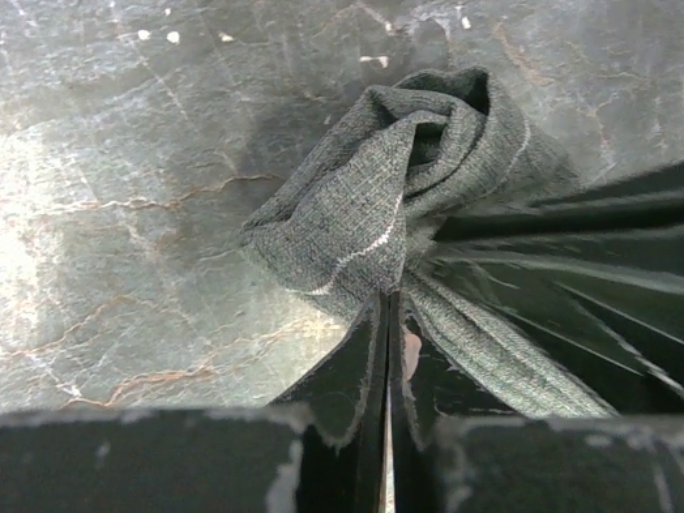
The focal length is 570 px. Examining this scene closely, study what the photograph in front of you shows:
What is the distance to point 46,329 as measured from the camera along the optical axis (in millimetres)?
165

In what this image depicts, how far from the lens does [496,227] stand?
0.480ft

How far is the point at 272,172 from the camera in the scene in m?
0.171

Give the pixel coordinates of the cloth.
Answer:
(383, 183)

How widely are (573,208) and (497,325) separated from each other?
39mm

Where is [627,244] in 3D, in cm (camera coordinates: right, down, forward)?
(6.4, -0.3, 12.0)

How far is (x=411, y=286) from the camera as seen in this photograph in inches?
6.01

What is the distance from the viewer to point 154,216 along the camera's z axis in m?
0.165

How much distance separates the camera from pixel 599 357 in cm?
14.3

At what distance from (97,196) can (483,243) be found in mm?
105

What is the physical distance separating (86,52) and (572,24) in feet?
0.508

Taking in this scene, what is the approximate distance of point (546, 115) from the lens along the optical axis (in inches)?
7.69

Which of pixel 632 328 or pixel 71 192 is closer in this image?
pixel 632 328

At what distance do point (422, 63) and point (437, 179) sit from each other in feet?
0.165

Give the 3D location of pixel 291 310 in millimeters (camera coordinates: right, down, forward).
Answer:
(-16, 17, 186)

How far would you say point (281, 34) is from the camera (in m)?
0.161

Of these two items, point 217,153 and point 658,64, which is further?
point 658,64

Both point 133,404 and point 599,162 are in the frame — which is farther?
point 599,162
